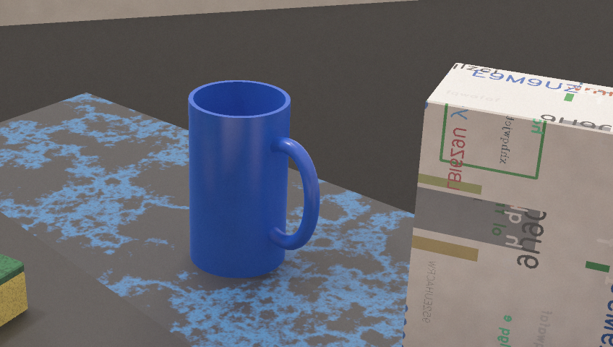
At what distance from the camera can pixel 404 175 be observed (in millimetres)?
2684

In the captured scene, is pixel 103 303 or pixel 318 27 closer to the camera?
pixel 103 303

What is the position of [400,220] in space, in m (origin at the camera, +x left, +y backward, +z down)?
(-0.069, -0.767, 0.035)

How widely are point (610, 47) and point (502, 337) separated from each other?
3396 mm

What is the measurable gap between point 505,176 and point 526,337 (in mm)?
86

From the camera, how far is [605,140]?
1.478 feet

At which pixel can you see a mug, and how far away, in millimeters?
(244, 178), 653 millimeters

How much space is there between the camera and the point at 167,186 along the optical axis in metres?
0.802

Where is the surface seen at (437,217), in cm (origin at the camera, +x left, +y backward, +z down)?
(-6.3, -49.5, 2.1)

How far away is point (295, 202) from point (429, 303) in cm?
28.1

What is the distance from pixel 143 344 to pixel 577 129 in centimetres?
29.1

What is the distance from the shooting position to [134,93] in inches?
122.94

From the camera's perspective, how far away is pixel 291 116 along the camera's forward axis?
118.66 inches

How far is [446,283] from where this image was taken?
508 millimetres

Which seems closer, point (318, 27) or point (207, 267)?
point (207, 267)

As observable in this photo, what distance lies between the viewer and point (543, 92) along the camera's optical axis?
48.9cm

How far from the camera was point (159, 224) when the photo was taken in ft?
2.448
